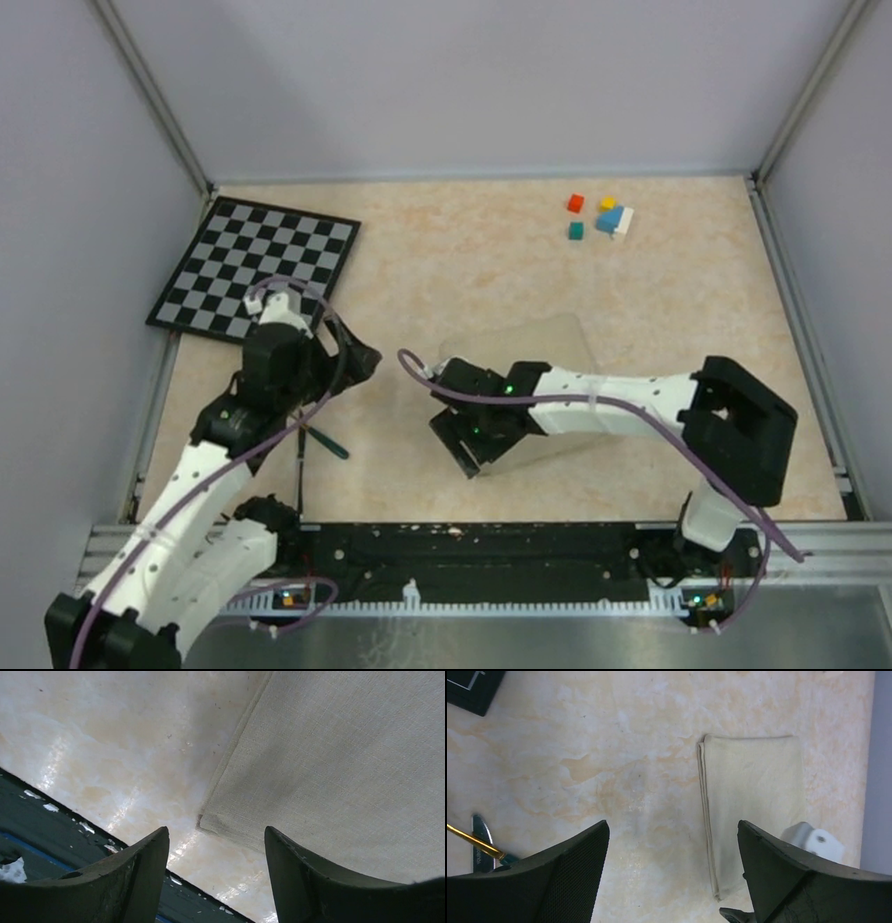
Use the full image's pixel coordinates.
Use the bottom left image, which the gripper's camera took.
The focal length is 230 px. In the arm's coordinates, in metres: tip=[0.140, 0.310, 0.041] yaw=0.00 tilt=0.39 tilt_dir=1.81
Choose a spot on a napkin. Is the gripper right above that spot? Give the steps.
Napkin: at (341, 760)
Spot straight below the gripper: (220, 808)
Error right in the image ≈ 0.077 m
Error up in the image ≈ 0.043 m
Image right, in the arm's axes = (cos(yaw), sin(yaw)) = (cos(0.00), sin(0.00)) = (1.000, 0.000)
Image up, in the arm's axes = (-sin(yaw), cos(yaw)) = (0.000, 1.000)
Move = error right · image right + error up · image up = 0.077 · (1.000, 0.000) + 0.043 · (0.000, 1.000) = (0.077, 0.043) m
Goal = tip + move = (0.140, 0.310) + (0.077, 0.043) = (0.217, 0.353) m
Distance to move = √(0.077² + 0.043²) = 0.088 m
Lined up (within 0.02 m)? 0.088 ≥ 0.02, so no
